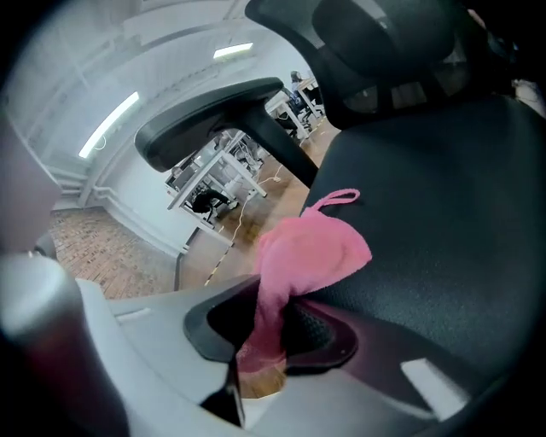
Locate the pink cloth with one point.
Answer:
[313,247]

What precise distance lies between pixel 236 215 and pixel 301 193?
3.355 ft

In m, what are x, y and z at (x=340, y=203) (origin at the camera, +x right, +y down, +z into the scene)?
(0.073, -0.014, 0.134)

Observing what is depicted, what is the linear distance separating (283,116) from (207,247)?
2431 millimetres

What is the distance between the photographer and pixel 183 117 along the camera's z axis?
73 millimetres

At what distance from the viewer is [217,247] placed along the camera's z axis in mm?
1578

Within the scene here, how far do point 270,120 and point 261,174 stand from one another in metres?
2.020

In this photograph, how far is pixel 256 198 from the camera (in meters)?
1.660

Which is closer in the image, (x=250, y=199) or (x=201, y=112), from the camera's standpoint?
(x=201, y=112)

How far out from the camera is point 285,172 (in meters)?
1.569

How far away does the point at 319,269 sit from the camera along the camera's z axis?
0.315 feet

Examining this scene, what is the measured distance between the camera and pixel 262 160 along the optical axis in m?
2.492

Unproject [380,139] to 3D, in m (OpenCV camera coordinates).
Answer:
(0.178, -0.130, 0.162)

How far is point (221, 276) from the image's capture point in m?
1.141

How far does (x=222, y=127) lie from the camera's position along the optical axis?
5.26 inches

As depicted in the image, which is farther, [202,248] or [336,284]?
[202,248]

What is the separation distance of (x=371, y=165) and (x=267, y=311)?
0.205 metres

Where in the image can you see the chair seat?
(444, 214)

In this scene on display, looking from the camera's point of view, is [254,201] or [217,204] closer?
[254,201]
